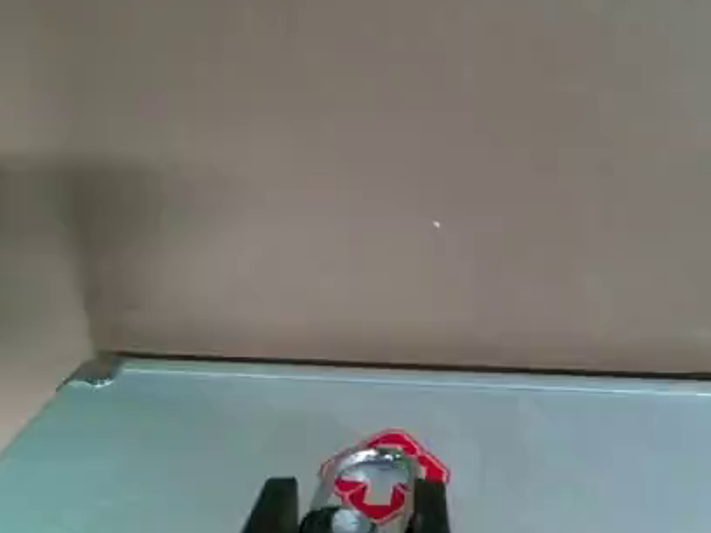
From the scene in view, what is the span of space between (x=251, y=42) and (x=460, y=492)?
0.134 meters

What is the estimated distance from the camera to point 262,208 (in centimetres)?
21.5

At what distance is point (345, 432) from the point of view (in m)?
0.194

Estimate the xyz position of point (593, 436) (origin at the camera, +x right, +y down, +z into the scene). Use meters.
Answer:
(0.066, 0.047, 0.183)

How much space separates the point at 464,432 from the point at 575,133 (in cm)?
8.9

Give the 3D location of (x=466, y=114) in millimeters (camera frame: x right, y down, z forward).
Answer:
(31, -42, 187)

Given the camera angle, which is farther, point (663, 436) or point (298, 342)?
point (298, 342)

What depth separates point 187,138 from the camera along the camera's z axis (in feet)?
0.688

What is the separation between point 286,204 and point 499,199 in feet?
0.214

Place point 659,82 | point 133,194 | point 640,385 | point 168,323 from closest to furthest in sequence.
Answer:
1. point 659,82
2. point 640,385
3. point 133,194
4. point 168,323

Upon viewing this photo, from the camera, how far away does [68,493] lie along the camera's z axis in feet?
0.603

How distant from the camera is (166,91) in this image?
0.669 ft

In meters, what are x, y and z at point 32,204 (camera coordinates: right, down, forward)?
(-0.109, -0.021, 0.234)

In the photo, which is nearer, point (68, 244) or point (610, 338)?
point (610, 338)

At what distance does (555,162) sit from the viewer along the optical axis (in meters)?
0.187

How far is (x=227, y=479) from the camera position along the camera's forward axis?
183 mm

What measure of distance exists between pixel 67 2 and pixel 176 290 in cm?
9.4

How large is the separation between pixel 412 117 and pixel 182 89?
68 mm

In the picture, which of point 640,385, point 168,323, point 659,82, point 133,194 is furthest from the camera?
point 168,323

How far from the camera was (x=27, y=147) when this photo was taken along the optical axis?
22.4 cm

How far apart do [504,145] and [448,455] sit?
0.286 feet

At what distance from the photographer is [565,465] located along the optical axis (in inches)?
6.86

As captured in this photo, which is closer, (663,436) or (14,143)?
(663,436)
